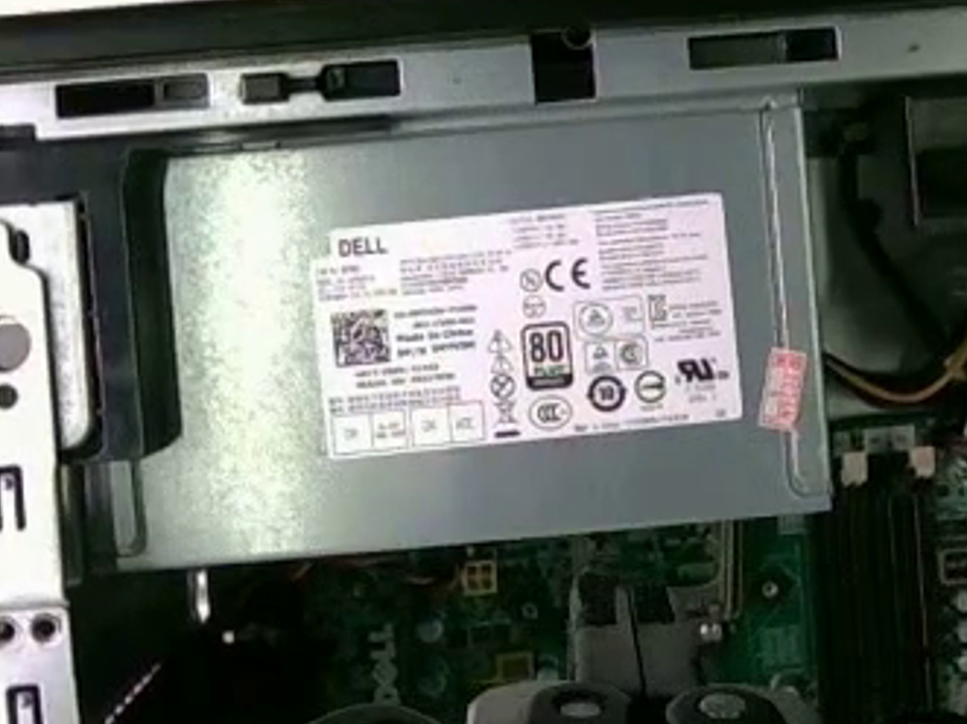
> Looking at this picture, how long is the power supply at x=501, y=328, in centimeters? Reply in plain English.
Based on the photo, the length of the power supply at x=501, y=328 is estimated at 11.8 cm.
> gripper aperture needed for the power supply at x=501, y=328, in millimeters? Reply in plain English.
For the power supply at x=501, y=328, the width is 76 mm.
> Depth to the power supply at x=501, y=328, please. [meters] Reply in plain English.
From the viewpoint of this photo, the power supply at x=501, y=328 is 0.216 m away.
